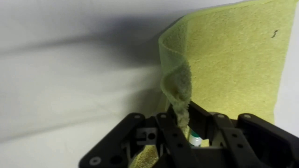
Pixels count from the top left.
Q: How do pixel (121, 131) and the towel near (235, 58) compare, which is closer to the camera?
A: pixel (121, 131)
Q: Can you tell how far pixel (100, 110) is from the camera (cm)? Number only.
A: 19.9
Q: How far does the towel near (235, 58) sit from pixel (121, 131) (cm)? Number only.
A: 18.7
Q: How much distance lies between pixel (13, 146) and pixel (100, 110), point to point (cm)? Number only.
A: 9.8
